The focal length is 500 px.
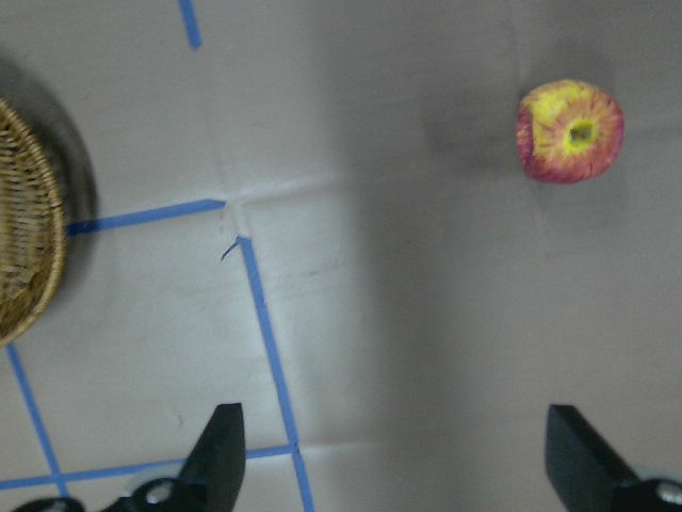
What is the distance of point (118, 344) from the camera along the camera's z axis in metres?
0.423

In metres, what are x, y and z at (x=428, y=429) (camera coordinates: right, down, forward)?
(0.067, 0.149, 0.427)

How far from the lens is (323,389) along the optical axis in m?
0.423

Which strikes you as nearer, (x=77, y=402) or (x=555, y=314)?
(x=555, y=314)

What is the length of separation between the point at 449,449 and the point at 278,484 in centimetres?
15.5

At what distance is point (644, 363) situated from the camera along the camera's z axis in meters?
0.420

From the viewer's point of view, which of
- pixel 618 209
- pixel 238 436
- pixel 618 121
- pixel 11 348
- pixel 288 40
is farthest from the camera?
pixel 11 348

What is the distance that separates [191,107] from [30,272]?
0.190 m

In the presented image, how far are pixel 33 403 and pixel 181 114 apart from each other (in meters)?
0.291

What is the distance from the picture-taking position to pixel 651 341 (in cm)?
41.9

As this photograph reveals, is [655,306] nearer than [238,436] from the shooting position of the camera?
No

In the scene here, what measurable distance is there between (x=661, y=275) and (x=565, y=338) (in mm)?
95

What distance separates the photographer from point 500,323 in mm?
404

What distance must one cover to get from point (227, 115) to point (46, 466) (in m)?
0.362

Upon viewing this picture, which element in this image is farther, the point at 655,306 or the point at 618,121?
the point at 655,306

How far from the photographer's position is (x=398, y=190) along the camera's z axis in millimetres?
382

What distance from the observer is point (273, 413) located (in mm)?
430

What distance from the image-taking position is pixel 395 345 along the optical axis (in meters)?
0.411

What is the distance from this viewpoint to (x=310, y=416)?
429 millimetres

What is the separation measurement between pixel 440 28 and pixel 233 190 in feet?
0.647

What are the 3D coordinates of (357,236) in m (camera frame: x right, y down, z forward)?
(0.006, -0.015, 0.392)

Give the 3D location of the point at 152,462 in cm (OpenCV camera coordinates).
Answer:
(-17.8, 18.7, 44.9)

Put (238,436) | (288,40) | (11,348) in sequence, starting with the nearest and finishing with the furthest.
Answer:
(238,436), (288,40), (11,348)
